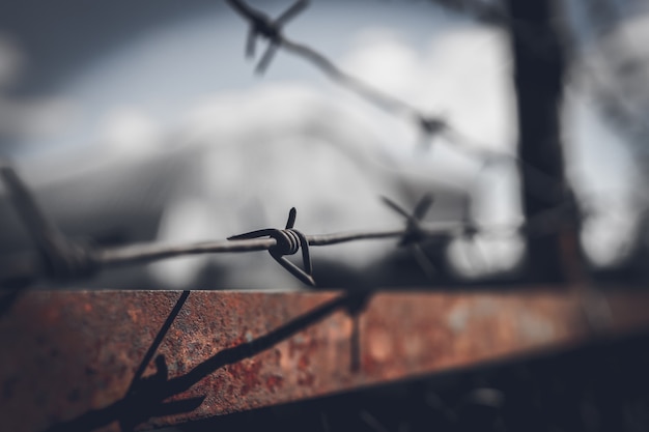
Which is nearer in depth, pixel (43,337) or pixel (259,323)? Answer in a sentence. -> Pixel (43,337) is nearer the lens.
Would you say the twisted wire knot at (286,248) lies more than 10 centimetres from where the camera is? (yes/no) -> yes
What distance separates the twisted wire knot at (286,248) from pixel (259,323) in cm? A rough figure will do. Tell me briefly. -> About 5 centimetres apart.
